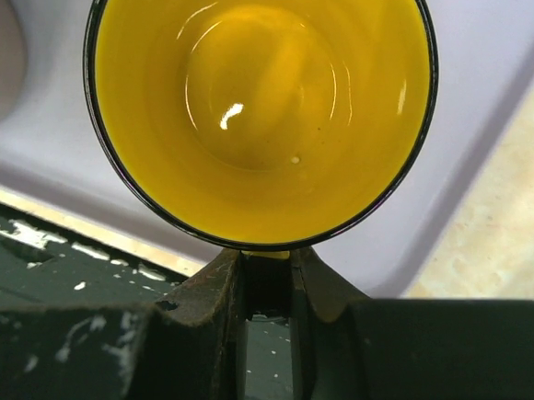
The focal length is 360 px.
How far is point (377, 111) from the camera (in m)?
0.109
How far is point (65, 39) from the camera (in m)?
0.161
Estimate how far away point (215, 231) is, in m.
0.093
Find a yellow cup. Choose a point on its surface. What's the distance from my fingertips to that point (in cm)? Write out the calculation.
Where the fingertips would meet: pixel (272, 238), depth ≈ 14.9 cm
Yellow cup: pixel (260, 97), depth ≈ 12.9 cm
Forward = object depth - fingertip depth = 12.9 - 14.9 = -2.0 cm
Right of the fingertips ≈ -0.4 cm
Down from the fingertips ≈ -5.3 cm
Straight-line distance = √(forward² + right² + down²) = √((-2.0)² + (-0.4)² + (-5.3)²) = 5.7 cm
